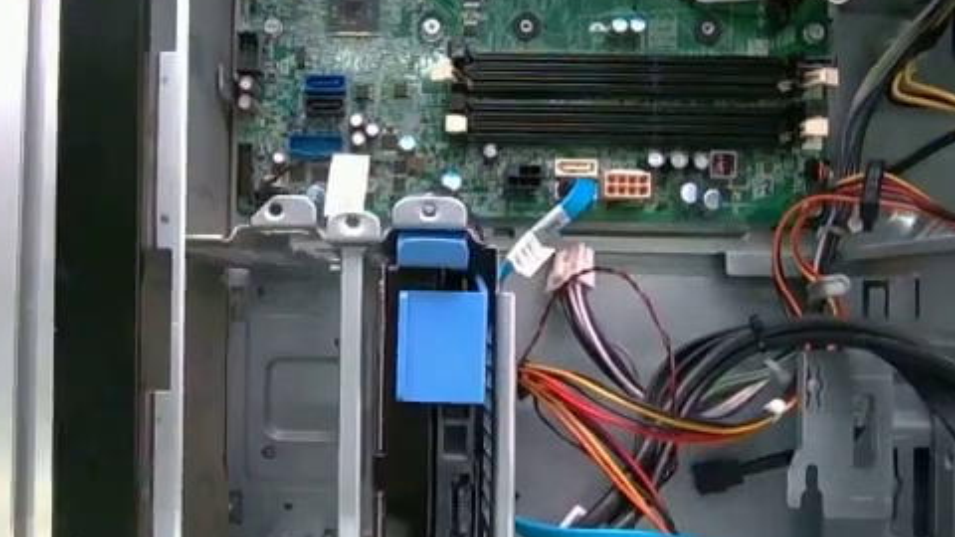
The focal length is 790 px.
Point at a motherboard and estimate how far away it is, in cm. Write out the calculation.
Position in the image: (478, 12)
Endpoints: (239, 19), (828, 19)
Apparent size = 828 - 239 = 589 px
Actual size ~ 24.3 cm
Depth = focal length * actual size / apparent size = 790 * 24.3 / 589 = 32.6 cm
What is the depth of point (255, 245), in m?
0.226
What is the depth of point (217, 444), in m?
0.316
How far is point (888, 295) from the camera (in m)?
0.281
